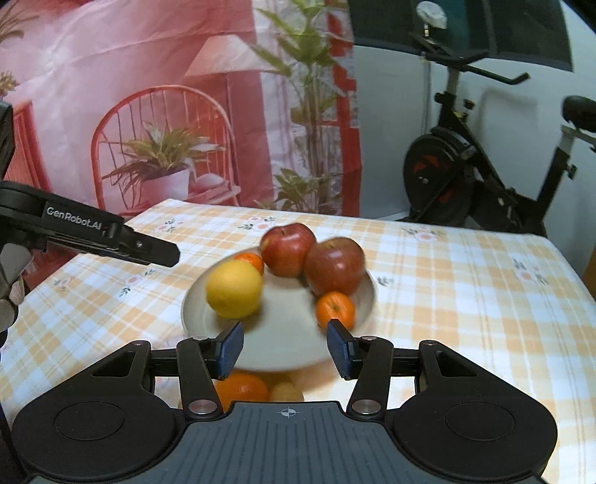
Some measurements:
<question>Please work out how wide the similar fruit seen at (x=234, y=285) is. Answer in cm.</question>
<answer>5.2 cm.</answer>
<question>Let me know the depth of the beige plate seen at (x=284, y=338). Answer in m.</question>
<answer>0.251 m.</answer>
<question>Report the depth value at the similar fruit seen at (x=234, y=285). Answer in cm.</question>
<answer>25.2 cm.</answer>
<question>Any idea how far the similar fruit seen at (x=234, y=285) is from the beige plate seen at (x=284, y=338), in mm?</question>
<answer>67 mm.</answer>
